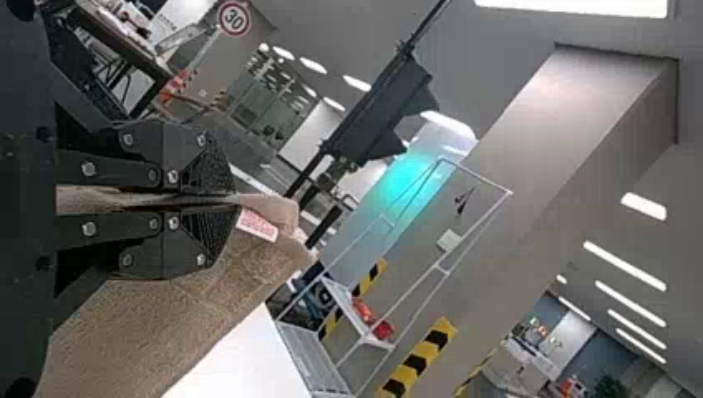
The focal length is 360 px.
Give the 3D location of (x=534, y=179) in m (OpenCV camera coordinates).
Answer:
(1.046, -0.103, 2.109)

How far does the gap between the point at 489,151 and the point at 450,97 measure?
8.585 feet

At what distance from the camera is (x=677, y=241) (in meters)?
3.661

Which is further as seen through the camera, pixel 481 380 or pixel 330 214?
pixel 481 380

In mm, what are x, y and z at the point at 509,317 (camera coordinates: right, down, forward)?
(1030, 810, 2413)

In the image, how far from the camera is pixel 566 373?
11.958 m

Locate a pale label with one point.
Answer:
(256, 224)

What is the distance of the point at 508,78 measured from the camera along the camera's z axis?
3.375m

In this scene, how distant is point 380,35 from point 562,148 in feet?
11.590

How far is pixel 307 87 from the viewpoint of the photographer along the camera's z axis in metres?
10.524

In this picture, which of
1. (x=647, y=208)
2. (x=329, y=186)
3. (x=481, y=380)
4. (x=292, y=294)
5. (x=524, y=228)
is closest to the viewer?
(x=524, y=228)

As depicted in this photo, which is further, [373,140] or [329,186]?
[329,186]

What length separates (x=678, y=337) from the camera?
6.652 meters

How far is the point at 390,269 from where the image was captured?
245.1cm

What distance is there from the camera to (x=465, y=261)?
7.068 feet

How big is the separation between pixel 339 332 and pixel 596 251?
5049 mm

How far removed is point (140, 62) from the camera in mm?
1333

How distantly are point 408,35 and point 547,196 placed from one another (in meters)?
3.044
